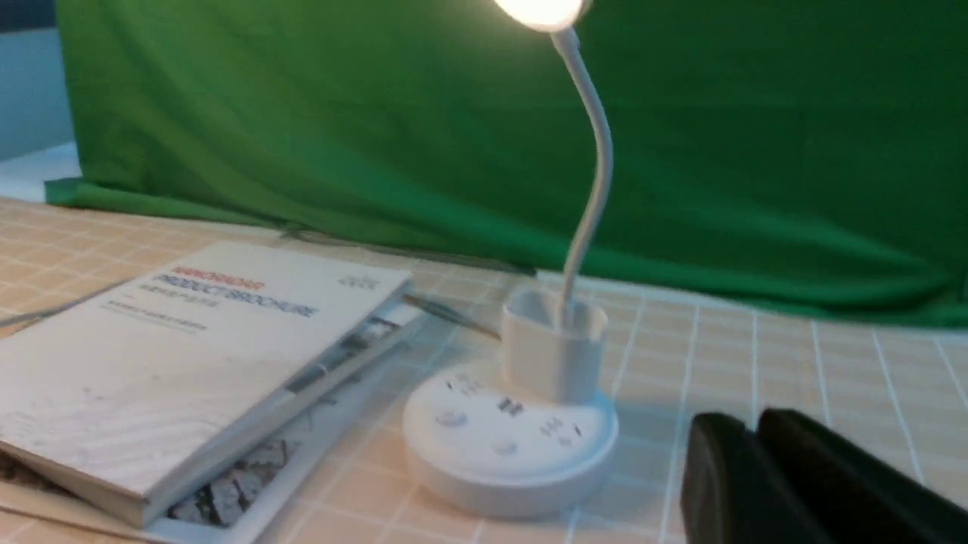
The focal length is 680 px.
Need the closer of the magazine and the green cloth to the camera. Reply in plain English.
Should be the magazine.
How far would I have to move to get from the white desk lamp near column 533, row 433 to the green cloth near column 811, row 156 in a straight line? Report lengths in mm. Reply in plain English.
Roughly 366 millimeters.
